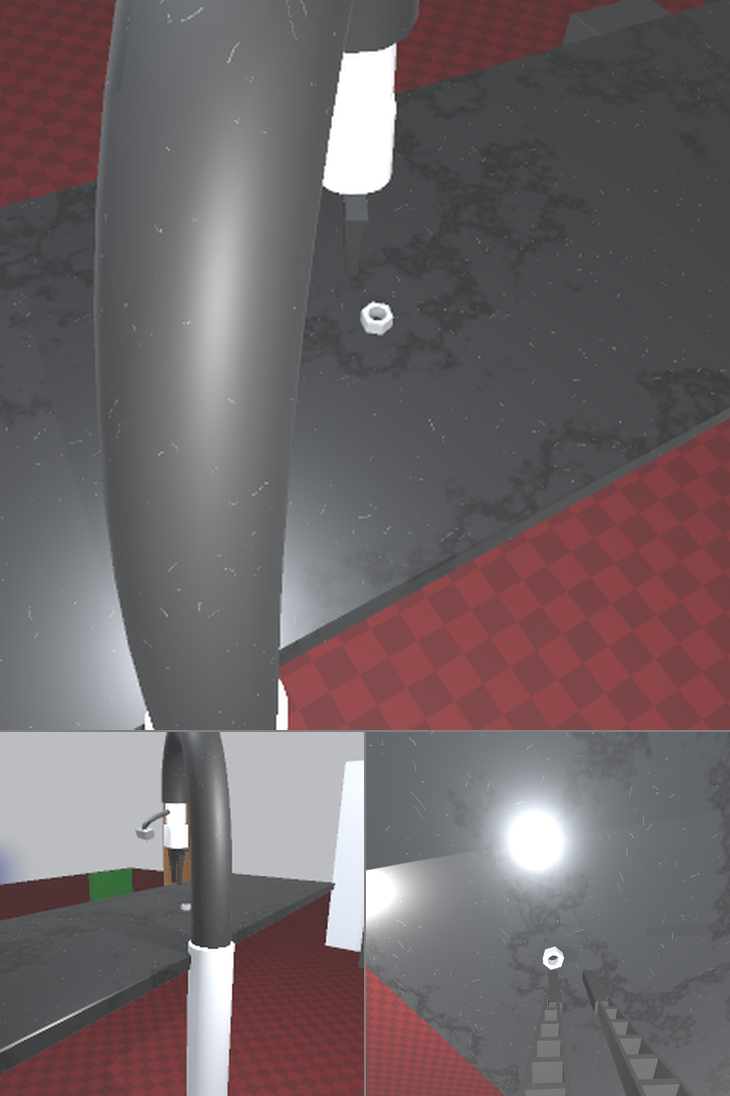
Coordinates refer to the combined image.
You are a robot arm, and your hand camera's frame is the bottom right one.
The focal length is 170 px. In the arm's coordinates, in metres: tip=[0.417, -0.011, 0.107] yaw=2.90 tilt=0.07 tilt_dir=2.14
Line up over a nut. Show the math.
Nut: pixel (552, 962)
Spot straight below the gripper: (558, 937)
Error right in the picture: about -0.008 m
Error up in the picture: about -0.036 m
Picture right, in the arm's axes = (cos(yaw), sin(yaw)) = (cos(2.90), sin(2.90)) = (-0.971, 0.239)
Picture up, in the arm's axes = (-sin(yaw), cos(yaw)) = (-0.239, -0.971)
Move = error right * picture right + error up * picture up = -0.008 * (-0.971, 0.239) + (-0.036) * (-0.239, -0.971) = (0.016, 0.033) m
New position = tip + move = (0.417, -0.011) + (0.016, 0.033) = (0.433, 0.022) m
Length of the move = sqrt(0.016^2 + 0.033^2) = 0.037 m
Lined up before the move (within 0.02 m)? 0.037 >= 0.02, so no
